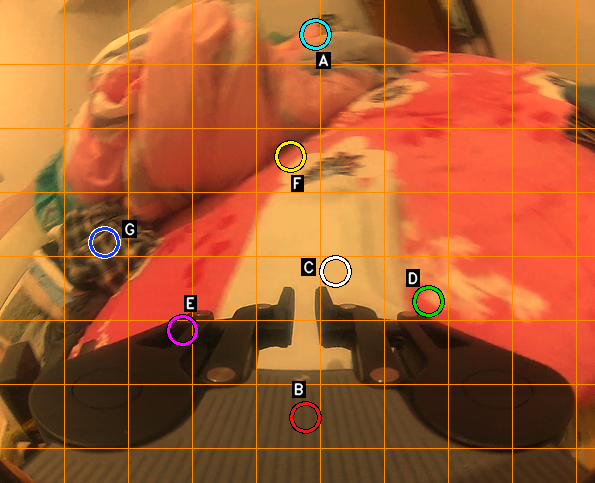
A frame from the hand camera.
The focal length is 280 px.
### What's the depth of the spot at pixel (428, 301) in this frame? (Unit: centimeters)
Approximately 20.1cm.

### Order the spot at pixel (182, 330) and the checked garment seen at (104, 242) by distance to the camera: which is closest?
The spot at pixel (182, 330).

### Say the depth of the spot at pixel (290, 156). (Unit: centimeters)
Approximately 64.3cm.

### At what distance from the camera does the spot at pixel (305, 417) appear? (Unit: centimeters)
Approximately 4.3cm.

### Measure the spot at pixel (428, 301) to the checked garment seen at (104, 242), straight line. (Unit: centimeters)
Approximately 73.2cm.

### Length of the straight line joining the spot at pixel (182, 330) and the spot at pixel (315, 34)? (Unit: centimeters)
Approximately 115.6cm.

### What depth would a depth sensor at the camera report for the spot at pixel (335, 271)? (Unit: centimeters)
Approximately 26.4cm.

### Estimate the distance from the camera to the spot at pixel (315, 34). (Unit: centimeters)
Approximately 90.1cm.

